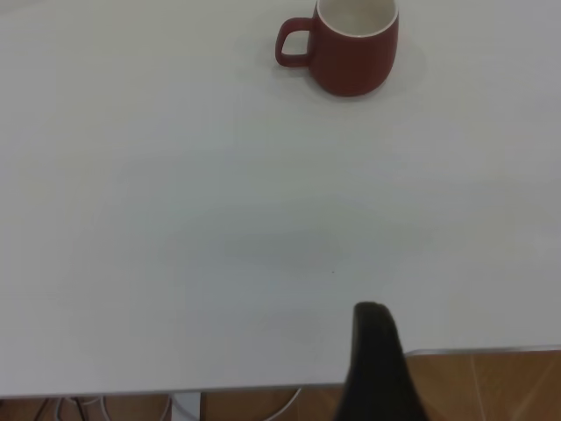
I need to know if the point at (x=219, y=44) is closer than 32 cm to the camera. No
Give the depth of the point at (x=446, y=139) relative to the camera. Report lengths in cm. Number only. 54.3
Tell me the distance between the point at (x=219, y=44) and the point at (x=102, y=295). Report lengths in cm. Number only. 30.1
Estimate the true distance between the point at (x=52, y=181) and the point at (x=3, y=185). Report lengths in cm. Number only. 4.5
I'd like the distance from the camera to the point at (x=180, y=76). Report lengths in cm. Number only. 57.5
What distance separates the point at (x=102, y=295) from the camera? Report lengths in cm. Number only. 47.0
Camera-to-point at (x=52, y=181) range? Report lengths in cm. Number only. 51.8
